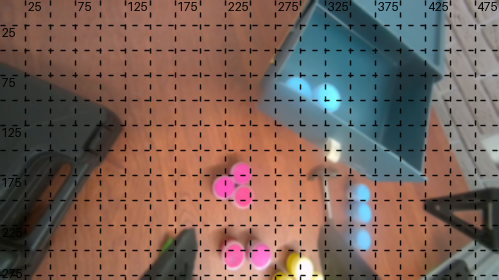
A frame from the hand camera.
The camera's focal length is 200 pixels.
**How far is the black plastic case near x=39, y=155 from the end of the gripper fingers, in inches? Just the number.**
11.0

